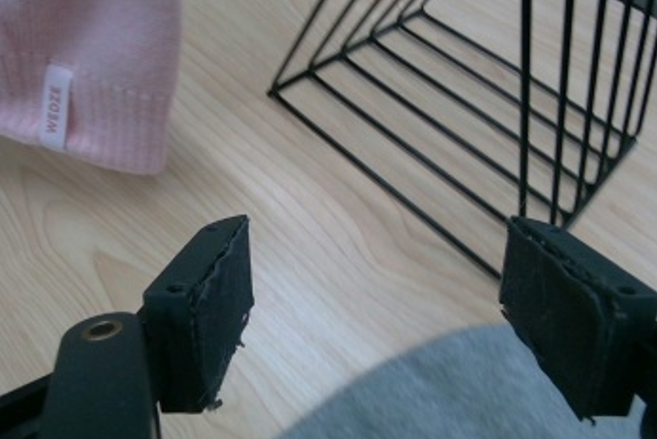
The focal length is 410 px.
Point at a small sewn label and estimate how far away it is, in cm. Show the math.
Pixel: (57, 75)
Endpoints: (52, 148), (58, 67)
Span in pixels = sqrt((58 - 52)^2 + (148 - 67)^2) = 81 px
Actual span: about 3.9 cm
Distance = focal length * actual span / span in pixels = 410 * 3.9 / 81 = 19.7 cm
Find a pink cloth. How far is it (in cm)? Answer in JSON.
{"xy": [99, 31], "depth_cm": 18.2}
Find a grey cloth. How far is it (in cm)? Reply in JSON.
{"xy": [464, 392], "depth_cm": 17.3}
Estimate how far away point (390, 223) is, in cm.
22.5
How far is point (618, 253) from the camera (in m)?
0.229
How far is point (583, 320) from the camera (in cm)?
6.9
